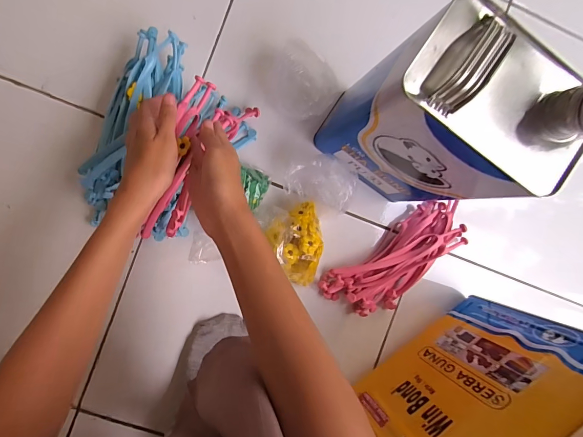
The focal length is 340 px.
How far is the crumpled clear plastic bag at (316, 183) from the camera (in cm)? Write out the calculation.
Edges: (289, 169), (353, 194)
Real span: about 9.8 cm
Apparent span = sqrt((353 - 289)^2 + (194 - 169)^2) = 69 px
Distance from the camera = focal length * real span / apparent span = 340 * 9.8 / 69 = 48.3 cm
